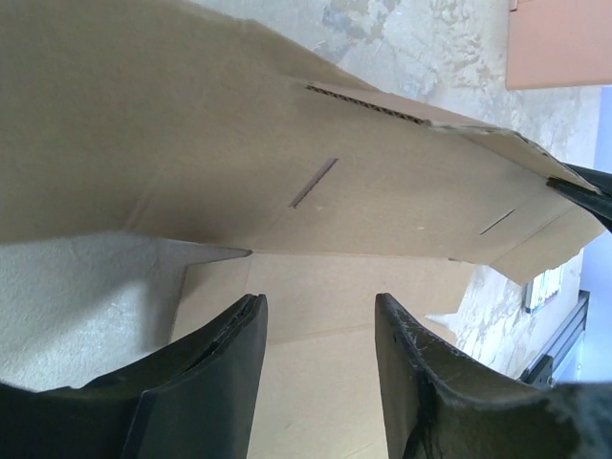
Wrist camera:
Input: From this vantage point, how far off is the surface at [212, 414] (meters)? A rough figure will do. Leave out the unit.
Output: 0.09
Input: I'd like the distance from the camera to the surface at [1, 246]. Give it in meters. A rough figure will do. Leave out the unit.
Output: 0.13
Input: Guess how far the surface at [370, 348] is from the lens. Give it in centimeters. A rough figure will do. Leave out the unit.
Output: 27
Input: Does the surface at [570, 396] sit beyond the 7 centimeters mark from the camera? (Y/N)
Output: N
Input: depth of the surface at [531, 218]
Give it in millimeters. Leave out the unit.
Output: 265
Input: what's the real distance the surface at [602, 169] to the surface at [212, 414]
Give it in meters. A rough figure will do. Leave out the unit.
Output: 0.72
